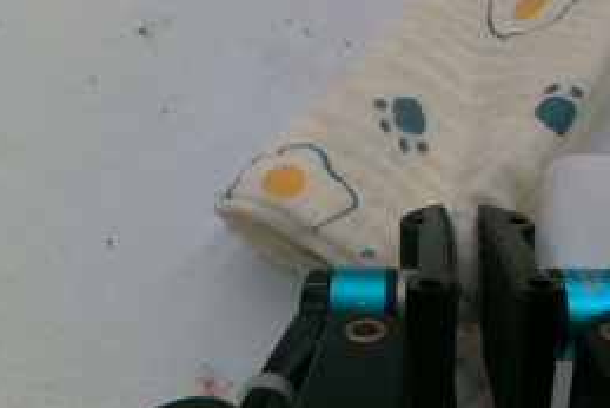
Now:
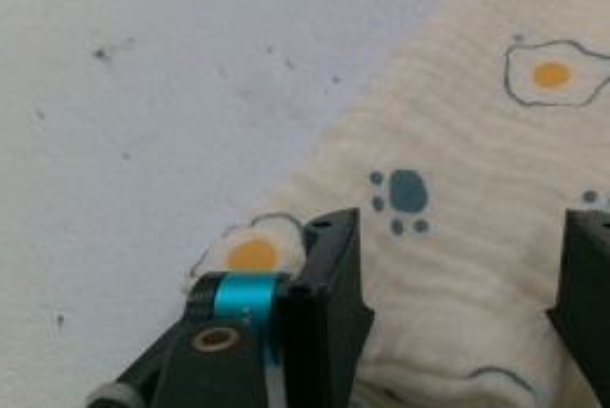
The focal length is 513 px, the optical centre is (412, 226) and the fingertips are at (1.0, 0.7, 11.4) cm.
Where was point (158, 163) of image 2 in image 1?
[192, 117]
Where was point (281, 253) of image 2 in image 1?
[308, 174]
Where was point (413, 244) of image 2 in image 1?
[418, 161]
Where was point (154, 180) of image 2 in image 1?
[188, 130]
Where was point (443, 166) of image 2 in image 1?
[437, 96]
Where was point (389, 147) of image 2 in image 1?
[390, 80]
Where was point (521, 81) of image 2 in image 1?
[502, 19]
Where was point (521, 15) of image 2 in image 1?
out of view
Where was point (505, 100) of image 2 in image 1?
[487, 38]
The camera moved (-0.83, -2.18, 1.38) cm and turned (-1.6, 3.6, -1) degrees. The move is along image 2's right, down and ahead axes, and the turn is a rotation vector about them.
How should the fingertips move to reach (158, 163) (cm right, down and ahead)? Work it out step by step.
In image 1: (192, 117)
Lens distortion: small
With the camera's turn undone = (192, 117) rotated by (1.6, -3.6, 1) degrees = (153, 94)
Disparity in y = 94 - 163 = -69 px
Pixels from centre = 94 - 226 = -132 px
Depth = (focal length * move down - pixels from centre * move ahead) / disparity = (513 * (-2.18) - (-132) * 1.38) / (-69) = (-1118.34 - (-182.16)) / (-69) = -936.18 / (-69) = 13.6 cm
Right of the camera = (x - centre x) * depth / focal length = (158 - 412) * 13.6 / 513 = -6.7 cm
Down from the camera = (y - centre y) * depth / focal length = (163 - 226) * 13.6 / 513 = -1.7 cm
From the fingertips = (right, down, depth) - fingertips = (-6.7, -1.7, 13.6) - (1.0, 0.7, 11.4) = (-7.7, -2.4, 2.2) cm
If I closed now, would that point be between the fingertips? no
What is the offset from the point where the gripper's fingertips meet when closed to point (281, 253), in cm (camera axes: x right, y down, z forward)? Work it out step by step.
In image 1: (308, 174)
Lens distortion: small
With the camera's turn undone = (308, 174) rotated by (1.6, -3.6, 1) degrees = (275, 156)
Disparity in y = 156 - 253 = -97 px
Pixels from centre = 156 - 226 = -70 px
Depth = (focal length * move down - pixels from centre * move ahead) / disparity = (513 * (-2.18) - (-70) * 1.38) / (-97) = (-1118.34 - (-96.6)) / (-97) = -1021.74 / (-97) = 10.5 cm
Right of the camera = (x - centre x) * depth / focal length = (281 - 412) * 10.5 / 513 = -2.7 cm
Down from the camera = (y - centre y) * depth / focal length = (253 - 226) * 10.5 / 513 = 0.6 cm
From the fingertips = (right, down, depth) - fingertips = (-2.7, 0.6, 10.5) - (1.0, 0.7, 11.4) = (-3.7, -0.1, -0.9) cm
If I closed now, would that point be between the fingertips? maybe
